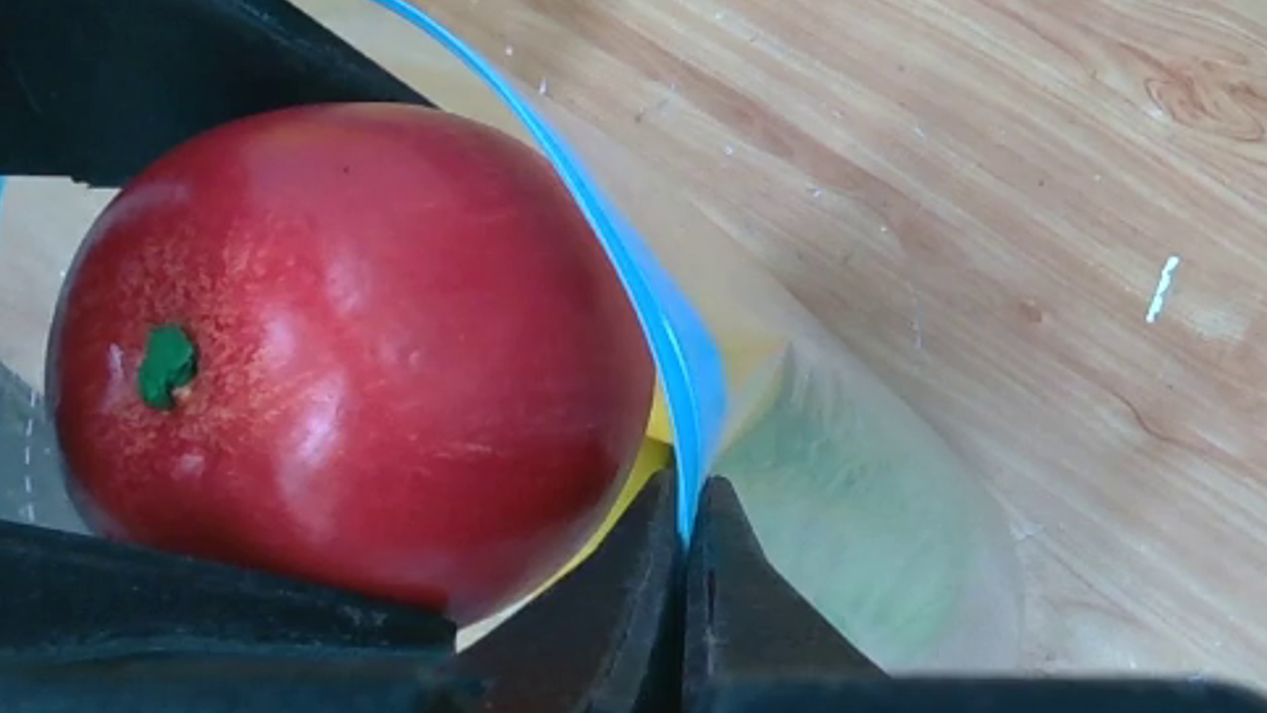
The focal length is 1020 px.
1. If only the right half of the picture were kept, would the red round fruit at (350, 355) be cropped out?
yes
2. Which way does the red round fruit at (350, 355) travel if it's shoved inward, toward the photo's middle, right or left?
right
